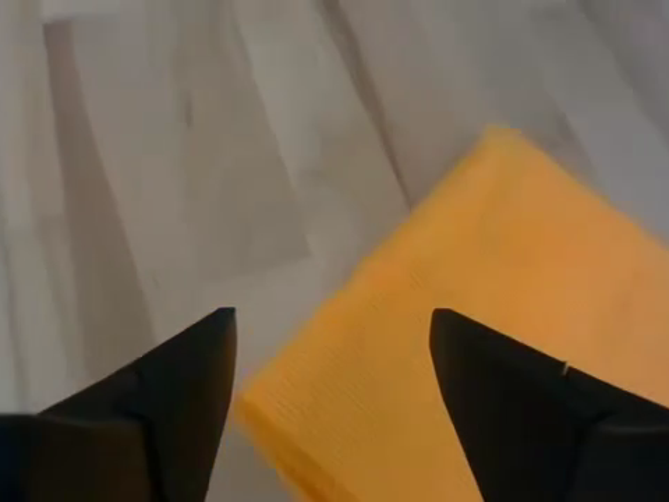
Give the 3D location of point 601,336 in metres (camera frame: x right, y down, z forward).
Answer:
(0.099, 0.032, 0.174)

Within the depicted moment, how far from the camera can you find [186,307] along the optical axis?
162 millimetres

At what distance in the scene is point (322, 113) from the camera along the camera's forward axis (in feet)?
0.657

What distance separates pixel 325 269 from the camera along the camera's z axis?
0.175 m

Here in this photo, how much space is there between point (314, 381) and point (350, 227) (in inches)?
2.47

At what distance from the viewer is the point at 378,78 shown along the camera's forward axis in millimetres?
211

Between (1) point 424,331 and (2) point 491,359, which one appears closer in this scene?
(2) point 491,359

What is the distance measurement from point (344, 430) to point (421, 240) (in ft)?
0.245

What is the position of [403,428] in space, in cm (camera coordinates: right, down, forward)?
(2.3, 5.9, 15.1)

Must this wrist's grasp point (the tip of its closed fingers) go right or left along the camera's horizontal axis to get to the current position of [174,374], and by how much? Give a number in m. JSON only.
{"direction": "left", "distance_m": 0.027}

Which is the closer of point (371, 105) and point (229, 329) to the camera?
point (229, 329)

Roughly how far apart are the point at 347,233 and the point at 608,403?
0.124 metres

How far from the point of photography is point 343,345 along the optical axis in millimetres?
157

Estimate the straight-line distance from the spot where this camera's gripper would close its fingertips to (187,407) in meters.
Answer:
0.047

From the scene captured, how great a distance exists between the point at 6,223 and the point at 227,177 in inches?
3.43

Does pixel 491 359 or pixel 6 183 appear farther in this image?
pixel 6 183

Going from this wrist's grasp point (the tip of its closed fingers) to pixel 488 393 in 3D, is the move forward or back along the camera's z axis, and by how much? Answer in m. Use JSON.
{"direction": "back", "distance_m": 0.026}

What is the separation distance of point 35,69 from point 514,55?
22.4 cm

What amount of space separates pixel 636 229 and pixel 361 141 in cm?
11.9

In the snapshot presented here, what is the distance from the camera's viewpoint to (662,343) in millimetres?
178

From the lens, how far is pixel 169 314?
16.1 centimetres

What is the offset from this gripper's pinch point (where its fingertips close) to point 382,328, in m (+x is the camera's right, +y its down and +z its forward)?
(0.015, 0.007, 0.051)

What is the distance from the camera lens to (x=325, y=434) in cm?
14.6

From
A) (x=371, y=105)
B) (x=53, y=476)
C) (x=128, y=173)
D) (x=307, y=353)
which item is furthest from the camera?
(x=371, y=105)

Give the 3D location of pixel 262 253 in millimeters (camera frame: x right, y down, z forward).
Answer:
(-28, 1, 174)

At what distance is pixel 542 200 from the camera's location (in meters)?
0.190

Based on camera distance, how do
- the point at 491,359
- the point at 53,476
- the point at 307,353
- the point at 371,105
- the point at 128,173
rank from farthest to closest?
the point at 371,105
the point at 128,173
the point at 307,353
the point at 491,359
the point at 53,476
